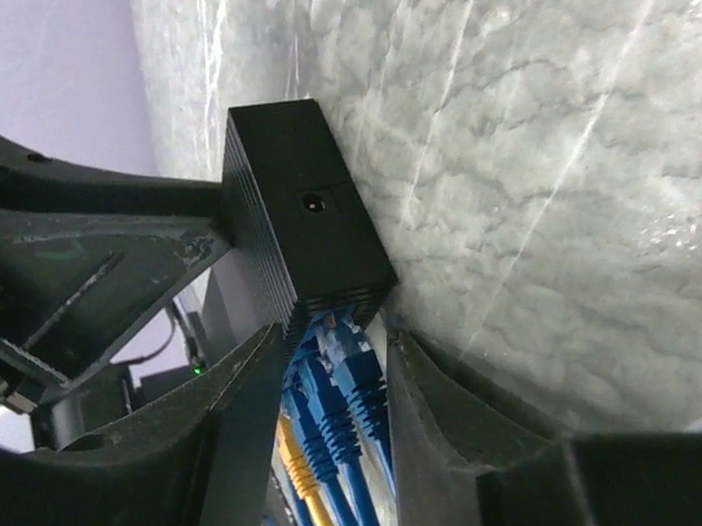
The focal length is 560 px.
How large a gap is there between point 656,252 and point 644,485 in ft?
0.171

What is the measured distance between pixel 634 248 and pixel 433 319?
61 mm

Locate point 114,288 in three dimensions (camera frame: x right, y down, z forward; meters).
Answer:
(-0.083, 0.009, 0.195)

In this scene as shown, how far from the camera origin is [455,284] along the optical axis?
0.400ft

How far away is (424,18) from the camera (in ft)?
0.373

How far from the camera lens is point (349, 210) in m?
0.151

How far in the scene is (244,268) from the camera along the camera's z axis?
0.182m

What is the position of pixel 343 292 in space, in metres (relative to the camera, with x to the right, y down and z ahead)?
(-0.002, 0.007, 0.140)

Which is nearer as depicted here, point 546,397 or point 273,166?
point 546,397

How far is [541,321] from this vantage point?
0.099 meters

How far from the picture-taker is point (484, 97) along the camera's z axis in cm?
10.1

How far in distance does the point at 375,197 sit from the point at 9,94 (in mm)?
605

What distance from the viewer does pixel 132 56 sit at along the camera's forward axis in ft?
2.064

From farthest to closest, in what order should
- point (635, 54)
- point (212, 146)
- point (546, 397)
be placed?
point (212, 146), point (546, 397), point (635, 54)

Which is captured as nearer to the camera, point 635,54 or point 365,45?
point 635,54

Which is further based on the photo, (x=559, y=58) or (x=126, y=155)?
(x=126, y=155)

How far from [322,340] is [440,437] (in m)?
0.080

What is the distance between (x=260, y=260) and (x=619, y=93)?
0.357 feet

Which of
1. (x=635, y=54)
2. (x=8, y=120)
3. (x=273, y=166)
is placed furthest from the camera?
(x=8, y=120)

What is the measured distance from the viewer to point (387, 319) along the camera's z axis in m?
0.157

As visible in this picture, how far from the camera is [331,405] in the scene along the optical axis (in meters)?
0.162

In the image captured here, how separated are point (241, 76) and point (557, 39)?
18.9 centimetres

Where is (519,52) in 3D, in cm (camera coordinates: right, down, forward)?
(2.7, -3.4, 9.1)
